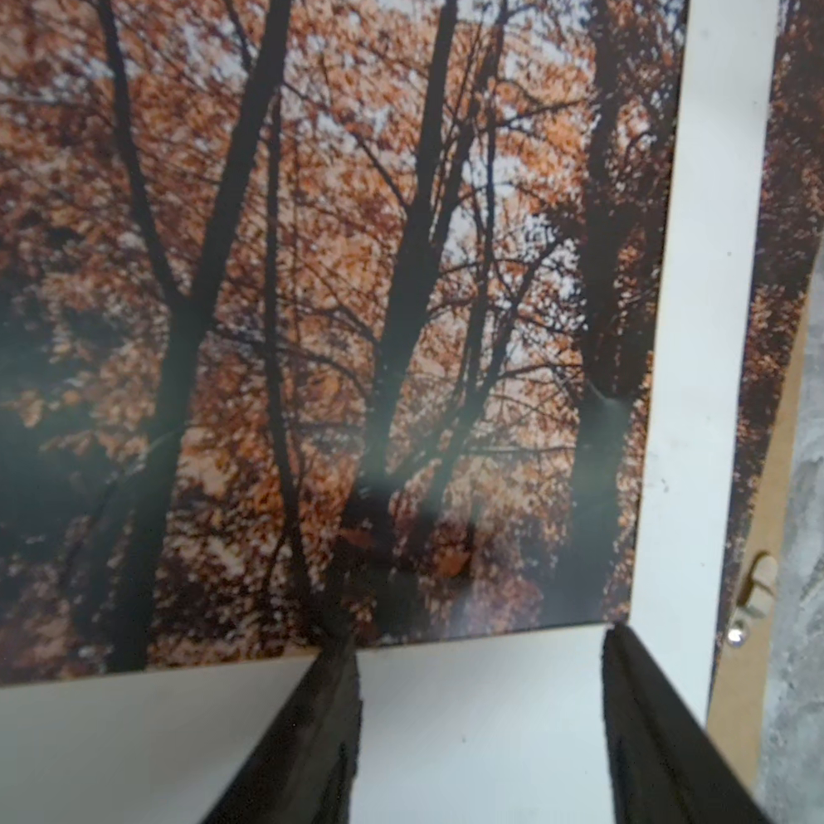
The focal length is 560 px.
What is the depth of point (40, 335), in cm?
8.1
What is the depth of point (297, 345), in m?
0.10
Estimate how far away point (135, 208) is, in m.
0.09
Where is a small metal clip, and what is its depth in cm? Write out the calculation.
Location: (758, 597)
Opposite edges: (740, 645), (772, 556)
Apparent span = √((772 - 740)² + (645 - 556)²) = 95 px
Real span ≈ 2.2 cm
Distance from the camera = focal length · real span / apparent span = 560 · 2.2 / 95 = 13.0 cm
